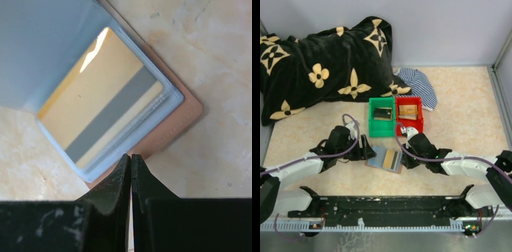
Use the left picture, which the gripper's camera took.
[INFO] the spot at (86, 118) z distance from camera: 164 mm
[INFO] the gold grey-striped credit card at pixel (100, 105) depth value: 159 mm
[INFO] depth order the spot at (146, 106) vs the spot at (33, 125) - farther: the spot at (33, 125)
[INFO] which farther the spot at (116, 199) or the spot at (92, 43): the spot at (92, 43)
